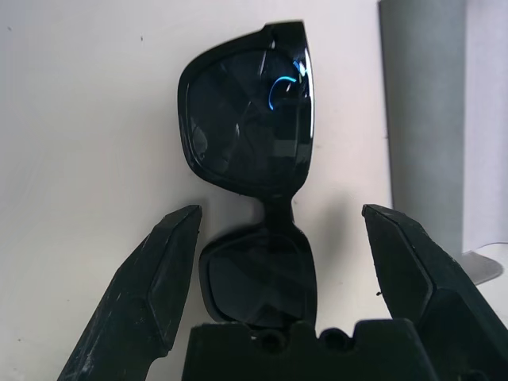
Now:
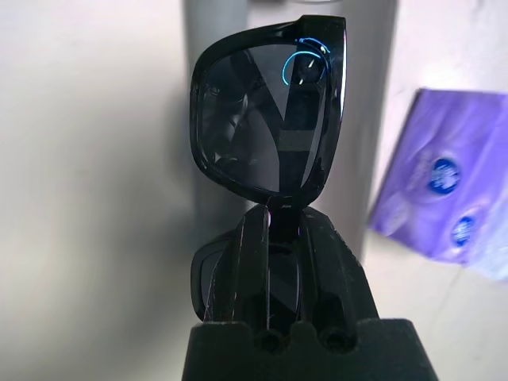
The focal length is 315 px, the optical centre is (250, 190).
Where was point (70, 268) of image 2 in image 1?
hidden
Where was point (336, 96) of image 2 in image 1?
moved
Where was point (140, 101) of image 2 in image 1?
[348, 137]
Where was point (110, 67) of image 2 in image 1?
[325, 112]
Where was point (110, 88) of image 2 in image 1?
[325, 131]
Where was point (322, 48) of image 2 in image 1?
moved
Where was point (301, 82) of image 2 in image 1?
moved
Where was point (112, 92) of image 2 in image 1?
[326, 134]
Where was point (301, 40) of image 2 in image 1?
moved
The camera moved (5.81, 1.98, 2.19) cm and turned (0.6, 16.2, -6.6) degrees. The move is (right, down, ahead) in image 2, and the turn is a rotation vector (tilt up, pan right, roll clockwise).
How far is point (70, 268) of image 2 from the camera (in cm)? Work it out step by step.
Match in image 1: hidden, so can't triangulate
Estimated depth ~ 15.6 cm
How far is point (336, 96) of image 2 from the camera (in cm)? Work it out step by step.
Match in image 1: it moved, so can't triangulate
Estimated depth ~ 10.6 cm
